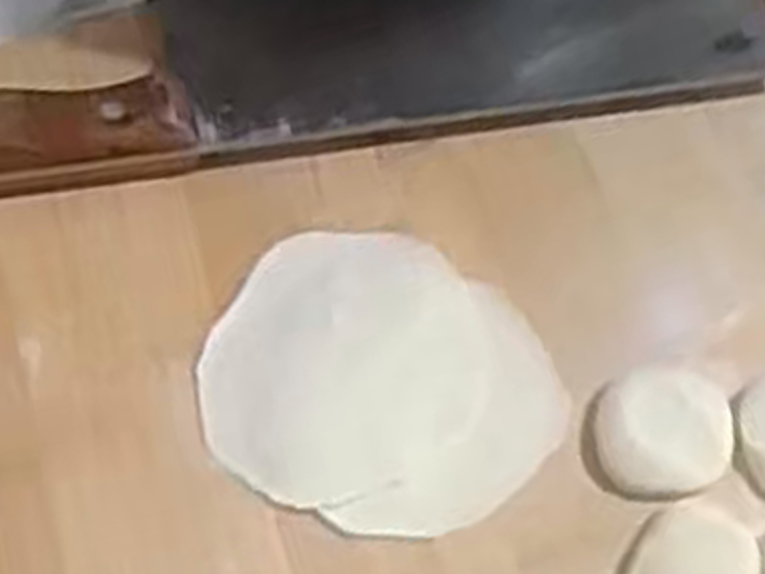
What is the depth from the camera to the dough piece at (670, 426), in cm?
42.8
